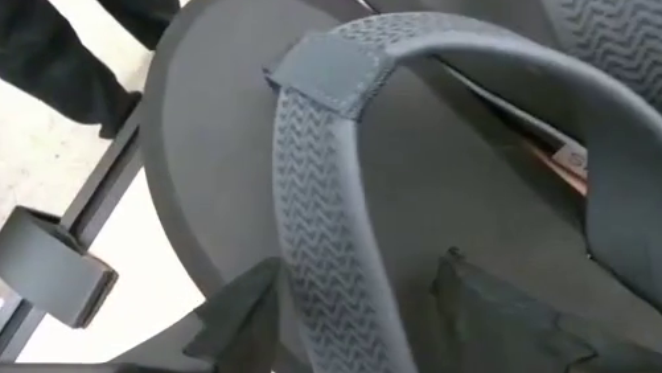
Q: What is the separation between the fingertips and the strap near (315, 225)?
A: 23 millimetres.
